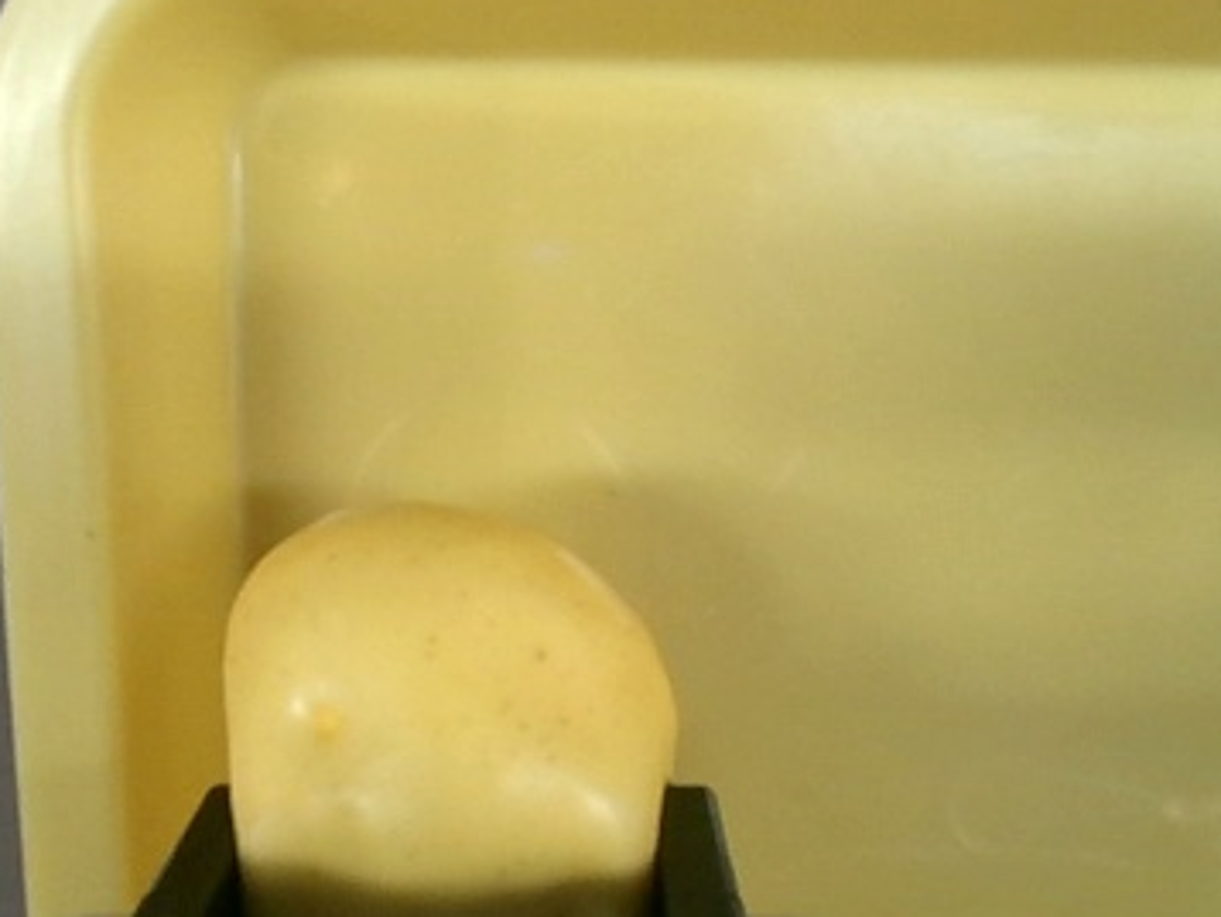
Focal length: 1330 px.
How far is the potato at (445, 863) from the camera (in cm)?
13.7
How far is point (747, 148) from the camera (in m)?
0.192
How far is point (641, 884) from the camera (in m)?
0.135
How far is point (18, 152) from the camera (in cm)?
17.2
